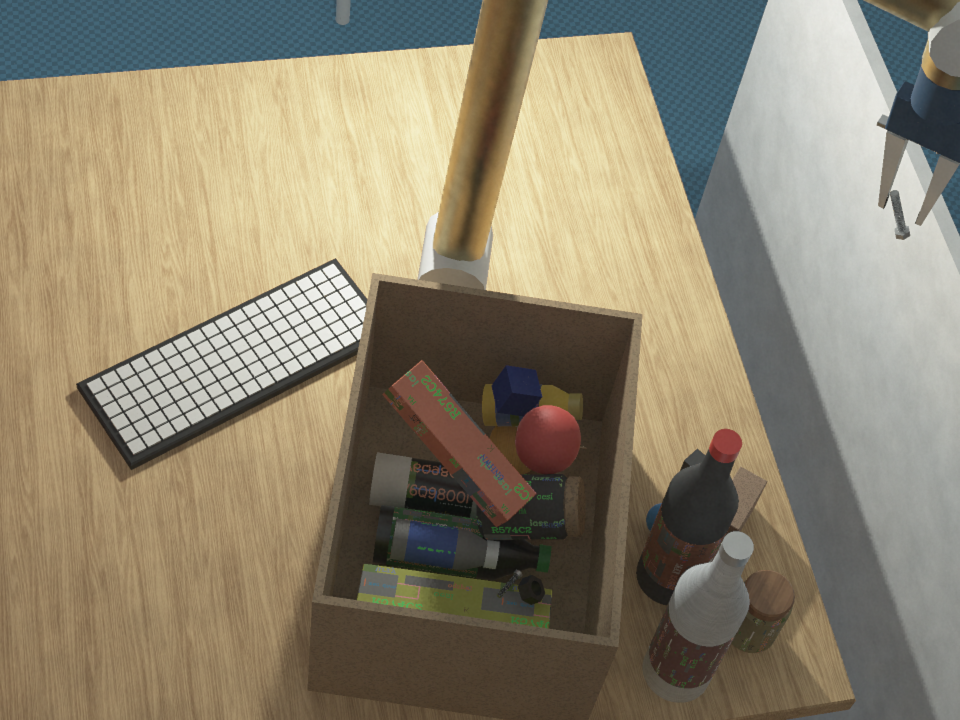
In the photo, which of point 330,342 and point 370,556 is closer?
point 370,556

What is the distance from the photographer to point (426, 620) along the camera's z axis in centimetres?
167.7

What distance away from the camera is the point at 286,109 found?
2299 mm

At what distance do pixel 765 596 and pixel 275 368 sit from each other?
631 millimetres

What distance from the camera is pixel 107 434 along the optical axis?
6.555 ft

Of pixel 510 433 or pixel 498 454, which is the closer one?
pixel 498 454

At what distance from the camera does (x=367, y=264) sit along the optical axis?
217.3cm

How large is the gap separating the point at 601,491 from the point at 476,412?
7.64 inches

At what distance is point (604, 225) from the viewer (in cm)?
224.6

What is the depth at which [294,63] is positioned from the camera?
7.693ft

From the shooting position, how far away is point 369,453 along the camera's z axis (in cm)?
201.9

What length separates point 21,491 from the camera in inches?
76.74

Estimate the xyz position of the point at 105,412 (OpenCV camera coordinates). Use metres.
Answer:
(-0.433, 0.061, 2.000)

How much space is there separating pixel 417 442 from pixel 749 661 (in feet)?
1.497

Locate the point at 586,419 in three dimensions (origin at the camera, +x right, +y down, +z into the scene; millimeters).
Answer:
(128, 71, 2076)

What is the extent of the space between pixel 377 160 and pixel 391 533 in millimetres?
586

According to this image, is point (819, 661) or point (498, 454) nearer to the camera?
point (498, 454)
